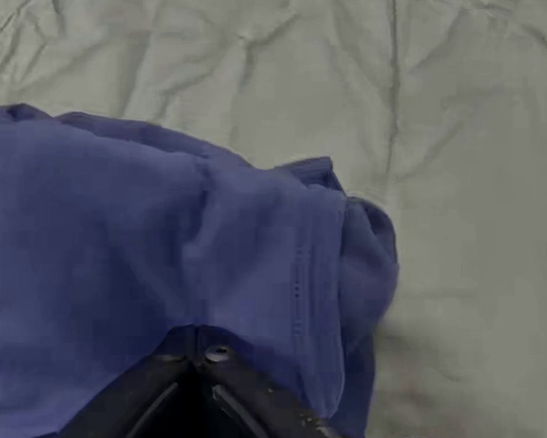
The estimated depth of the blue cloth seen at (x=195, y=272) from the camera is 9.6 cm.
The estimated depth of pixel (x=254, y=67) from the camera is 16.3 cm.
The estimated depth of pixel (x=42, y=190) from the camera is 8.2 cm.
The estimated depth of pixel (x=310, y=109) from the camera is 15.6 cm.
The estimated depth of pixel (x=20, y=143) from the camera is 8.2 cm.
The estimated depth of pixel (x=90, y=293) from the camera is 8.3 cm.
